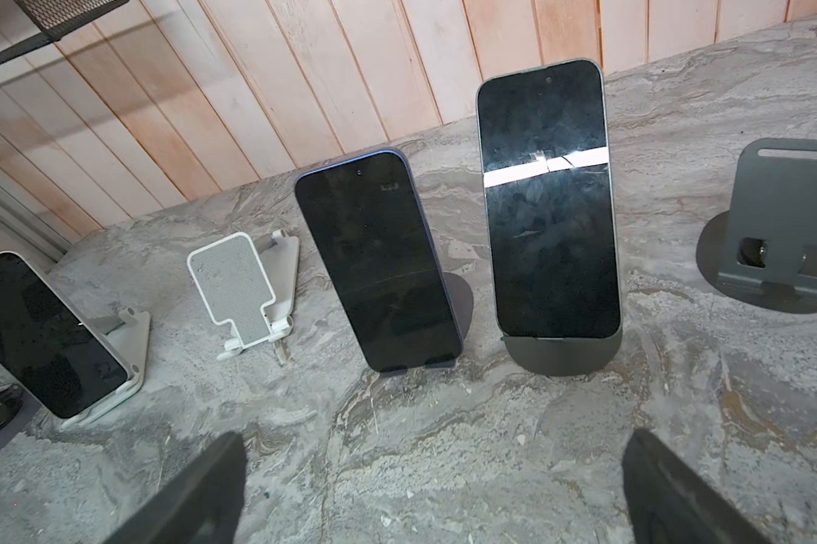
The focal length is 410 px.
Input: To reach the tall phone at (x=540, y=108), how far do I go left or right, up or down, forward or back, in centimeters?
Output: You'd move 6cm to the right, 4cm up and 17cm forward.
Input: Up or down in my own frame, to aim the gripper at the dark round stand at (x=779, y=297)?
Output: In the gripper's own frame, the vertical direction toward the dark round stand at (x=779, y=297) is down.
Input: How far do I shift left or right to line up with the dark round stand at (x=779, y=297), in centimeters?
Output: 22cm to the right, roughly.
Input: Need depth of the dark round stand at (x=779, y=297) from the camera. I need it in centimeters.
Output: Roughly 26cm from the viewpoint.
